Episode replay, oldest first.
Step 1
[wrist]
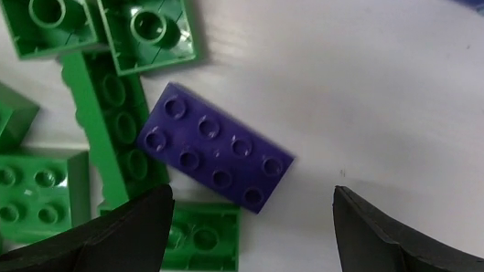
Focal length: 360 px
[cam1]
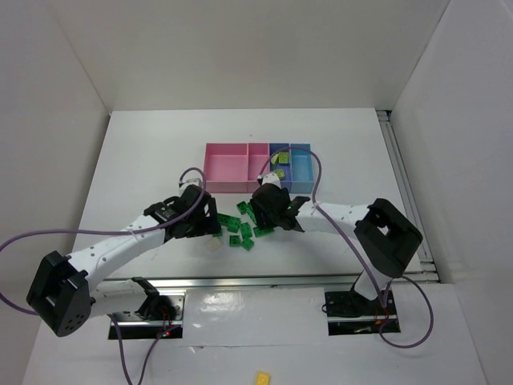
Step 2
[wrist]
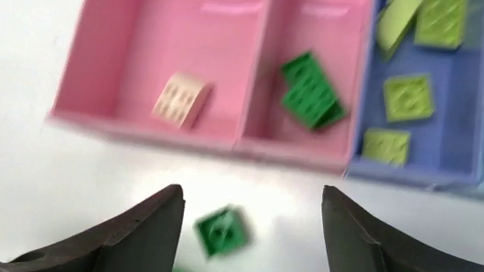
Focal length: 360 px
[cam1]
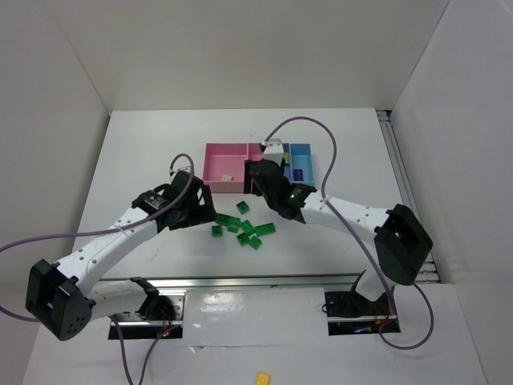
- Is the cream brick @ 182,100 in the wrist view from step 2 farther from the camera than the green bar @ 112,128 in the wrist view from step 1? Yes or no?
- Yes.
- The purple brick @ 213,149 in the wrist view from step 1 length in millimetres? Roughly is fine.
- About 61 mm.
